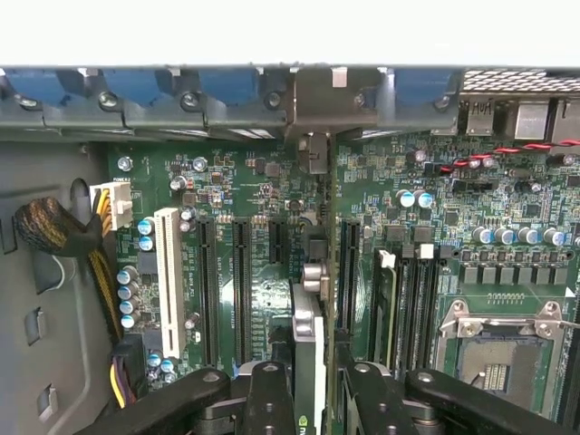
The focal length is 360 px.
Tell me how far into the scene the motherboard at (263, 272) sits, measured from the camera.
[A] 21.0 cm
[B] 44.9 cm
[A] 21.0 cm
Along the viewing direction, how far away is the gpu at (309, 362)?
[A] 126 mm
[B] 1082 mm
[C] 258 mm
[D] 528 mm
[A] 126 mm
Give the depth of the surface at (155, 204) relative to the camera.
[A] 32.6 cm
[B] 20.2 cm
[B] 20.2 cm
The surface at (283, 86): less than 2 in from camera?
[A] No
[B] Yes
[A] No
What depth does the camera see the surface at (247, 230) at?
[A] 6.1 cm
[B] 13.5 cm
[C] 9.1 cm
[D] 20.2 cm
[D] 20.2 cm
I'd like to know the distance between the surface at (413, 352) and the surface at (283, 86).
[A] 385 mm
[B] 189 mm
[B] 189 mm
